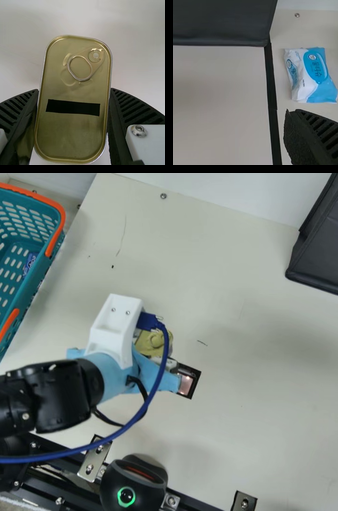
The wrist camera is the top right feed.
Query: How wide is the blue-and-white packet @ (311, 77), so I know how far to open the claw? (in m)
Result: 0.083 meters.
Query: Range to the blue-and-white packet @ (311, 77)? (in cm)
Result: 44.2 centimeters.
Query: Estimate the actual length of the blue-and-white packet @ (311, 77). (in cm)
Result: 11.8 centimeters.
